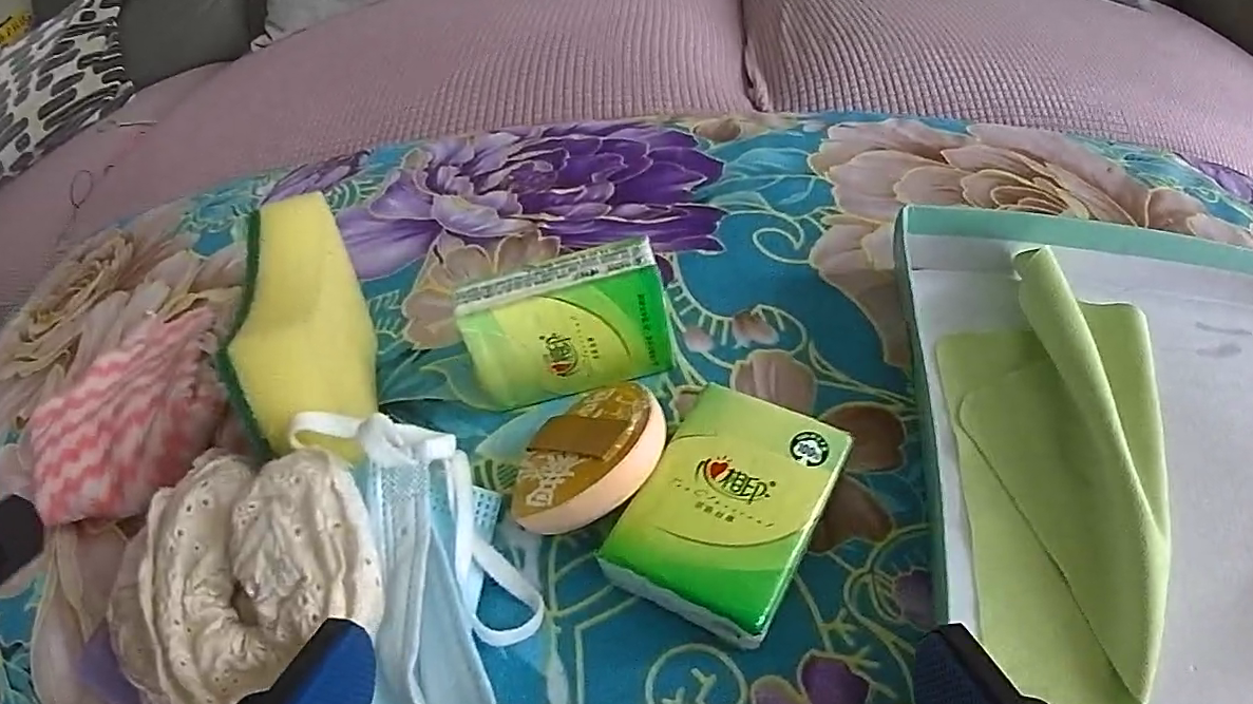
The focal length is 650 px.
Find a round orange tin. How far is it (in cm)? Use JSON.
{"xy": [590, 456], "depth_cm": 17.1}
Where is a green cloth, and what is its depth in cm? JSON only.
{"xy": [1070, 472], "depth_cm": 17.0}
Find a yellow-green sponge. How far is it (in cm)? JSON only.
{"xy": [305, 324], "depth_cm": 15.5}
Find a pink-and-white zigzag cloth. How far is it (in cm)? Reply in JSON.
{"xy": [110, 430], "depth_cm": 21.5}
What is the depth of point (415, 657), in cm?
13.5
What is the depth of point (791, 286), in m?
0.242
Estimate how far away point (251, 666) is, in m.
0.126
